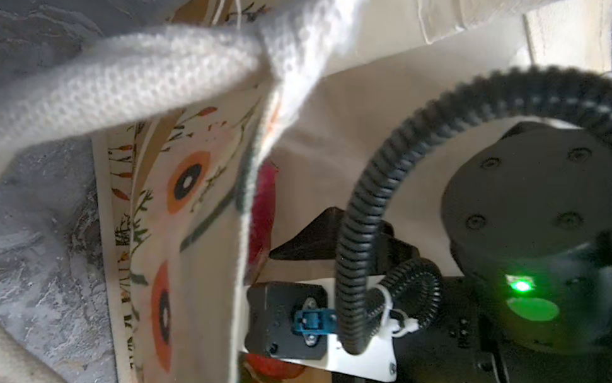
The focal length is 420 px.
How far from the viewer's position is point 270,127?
0.083 metres

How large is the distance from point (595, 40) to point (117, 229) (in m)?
0.296

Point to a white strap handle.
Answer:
[98,85]

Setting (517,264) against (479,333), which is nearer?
(517,264)

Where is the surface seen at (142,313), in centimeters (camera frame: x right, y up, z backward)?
(-5.9, -4.1, -14.1)

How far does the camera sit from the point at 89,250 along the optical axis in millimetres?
280

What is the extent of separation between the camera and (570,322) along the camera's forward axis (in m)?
0.159

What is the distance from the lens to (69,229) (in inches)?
10.79

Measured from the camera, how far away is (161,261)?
0.416 ft

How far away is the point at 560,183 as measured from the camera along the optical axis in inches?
6.35

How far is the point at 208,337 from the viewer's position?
0.291ft

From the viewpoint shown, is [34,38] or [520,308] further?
[34,38]

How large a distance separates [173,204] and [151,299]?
0.032 m

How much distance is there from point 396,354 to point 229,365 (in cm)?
15.5

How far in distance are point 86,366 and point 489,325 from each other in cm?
24.8

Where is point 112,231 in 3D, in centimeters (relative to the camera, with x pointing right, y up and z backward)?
(-14.5, -2.8, -29.4)

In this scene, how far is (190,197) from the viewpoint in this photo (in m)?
0.113

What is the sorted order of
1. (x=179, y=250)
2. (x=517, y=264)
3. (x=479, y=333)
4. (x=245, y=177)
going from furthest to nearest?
1. (x=479, y=333)
2. (x=517, y=264)
3. (x=179, y=250)
4. (x=245, y=177)
